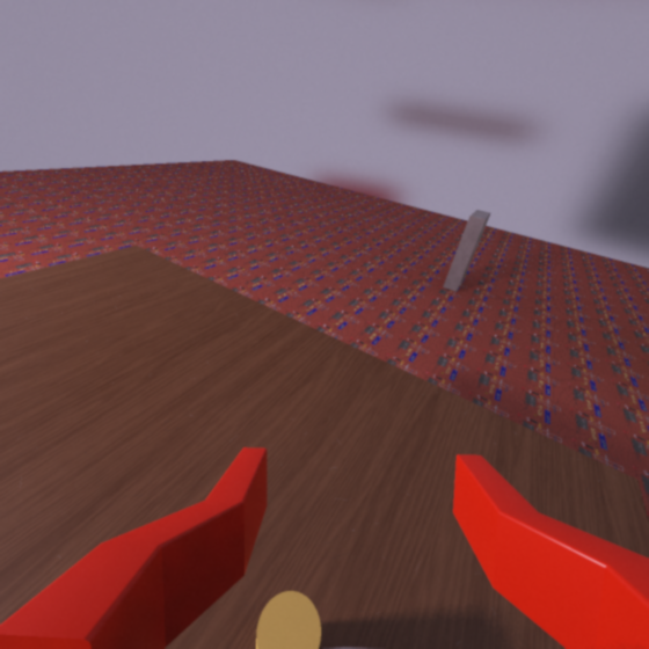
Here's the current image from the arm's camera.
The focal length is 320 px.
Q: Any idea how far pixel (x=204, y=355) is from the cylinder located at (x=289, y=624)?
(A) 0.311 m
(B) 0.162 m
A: (A) 0.311 m
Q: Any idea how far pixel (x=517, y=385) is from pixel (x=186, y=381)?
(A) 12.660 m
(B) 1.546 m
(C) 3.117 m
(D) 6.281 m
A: (B) 1.546 m
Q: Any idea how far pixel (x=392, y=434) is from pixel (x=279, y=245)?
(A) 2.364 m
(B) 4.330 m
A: (A) 2.364 m
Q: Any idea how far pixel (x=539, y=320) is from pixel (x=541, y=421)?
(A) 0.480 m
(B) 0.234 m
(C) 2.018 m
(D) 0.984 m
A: (D) 0.984 m
